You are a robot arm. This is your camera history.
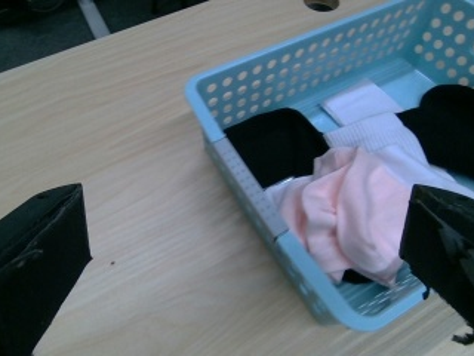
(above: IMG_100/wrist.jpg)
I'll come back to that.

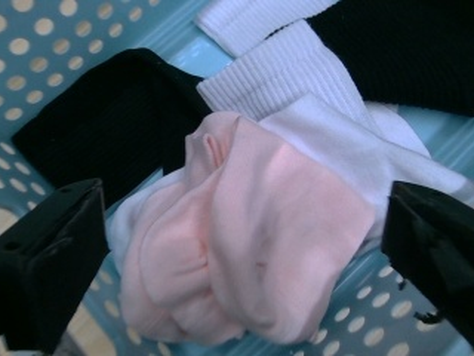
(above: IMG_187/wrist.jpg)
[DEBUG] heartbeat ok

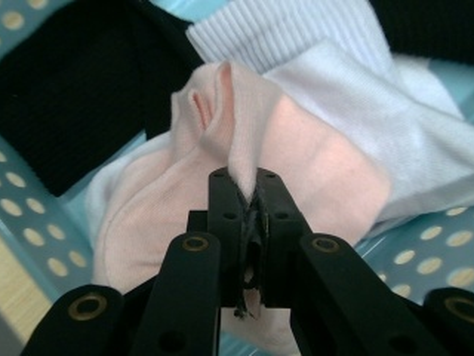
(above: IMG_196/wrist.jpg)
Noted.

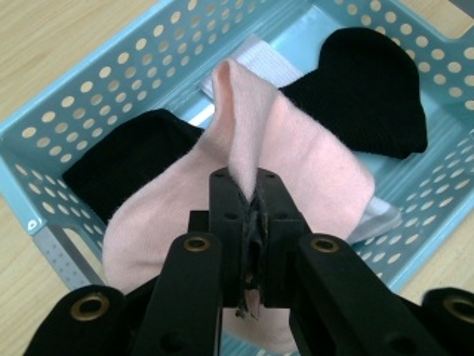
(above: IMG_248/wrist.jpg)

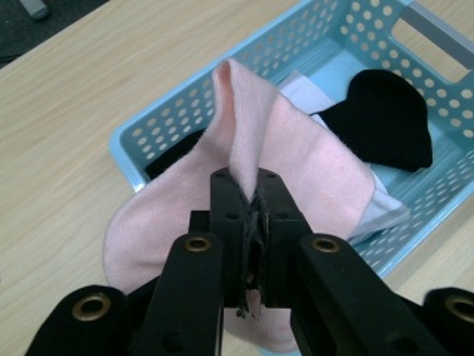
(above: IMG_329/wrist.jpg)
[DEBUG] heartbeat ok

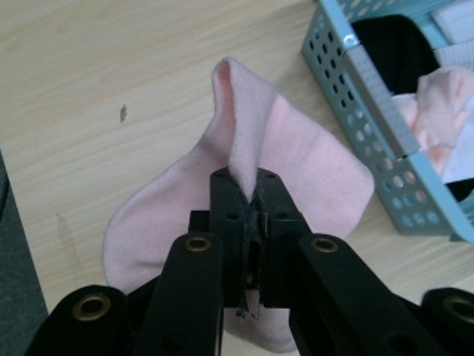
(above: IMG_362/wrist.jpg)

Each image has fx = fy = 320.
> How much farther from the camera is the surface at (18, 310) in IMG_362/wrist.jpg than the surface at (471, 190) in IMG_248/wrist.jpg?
629 mm
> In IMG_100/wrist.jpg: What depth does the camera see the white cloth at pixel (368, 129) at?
approx. 301 mm
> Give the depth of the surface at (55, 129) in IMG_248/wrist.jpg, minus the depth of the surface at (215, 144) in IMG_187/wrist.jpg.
50 mm
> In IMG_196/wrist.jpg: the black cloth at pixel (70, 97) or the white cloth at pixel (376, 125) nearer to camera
the white cloth
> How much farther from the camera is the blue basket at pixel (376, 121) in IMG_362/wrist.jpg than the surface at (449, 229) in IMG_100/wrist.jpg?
142 mm
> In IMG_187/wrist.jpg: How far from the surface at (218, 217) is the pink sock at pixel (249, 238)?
approx. 17 mm
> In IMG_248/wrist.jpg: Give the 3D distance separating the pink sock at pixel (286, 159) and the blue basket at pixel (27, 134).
approx. 158 mm
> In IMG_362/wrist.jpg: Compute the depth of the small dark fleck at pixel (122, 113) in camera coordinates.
approx. 283 mm
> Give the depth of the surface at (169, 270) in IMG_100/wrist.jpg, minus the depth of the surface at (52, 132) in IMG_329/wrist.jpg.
-80 mm
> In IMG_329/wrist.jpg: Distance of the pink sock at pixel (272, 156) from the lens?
approx. 149 mm
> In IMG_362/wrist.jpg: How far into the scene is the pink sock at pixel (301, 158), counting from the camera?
approx. 147 mm
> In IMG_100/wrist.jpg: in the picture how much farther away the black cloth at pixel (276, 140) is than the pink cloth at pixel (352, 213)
approx. 80 mm
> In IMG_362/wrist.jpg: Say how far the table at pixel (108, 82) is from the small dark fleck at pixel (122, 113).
approx. 34 mm
